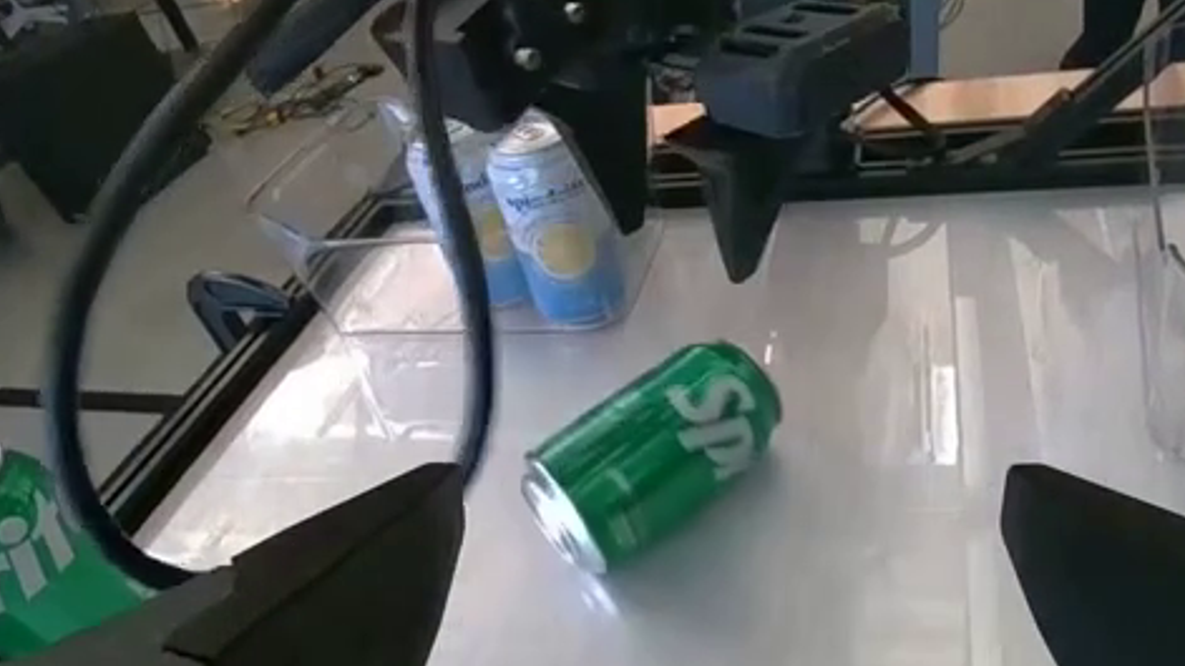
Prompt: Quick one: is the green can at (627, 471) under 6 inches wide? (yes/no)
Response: Yes

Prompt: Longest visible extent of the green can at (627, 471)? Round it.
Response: About 5 inches.

